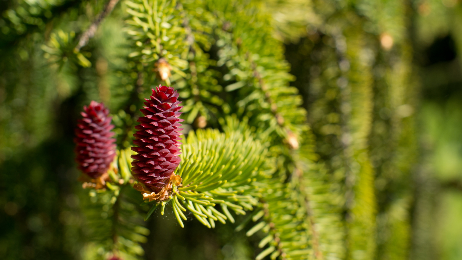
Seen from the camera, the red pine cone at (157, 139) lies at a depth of 133 millimetres.
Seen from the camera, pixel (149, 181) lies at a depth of 136 millimetres.
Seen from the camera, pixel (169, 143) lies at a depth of 135 millimetres.
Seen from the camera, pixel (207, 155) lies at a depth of 157 millimetres.
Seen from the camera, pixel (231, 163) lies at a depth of 164 millimetres.
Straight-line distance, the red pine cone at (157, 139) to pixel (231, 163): 45 millimetres.
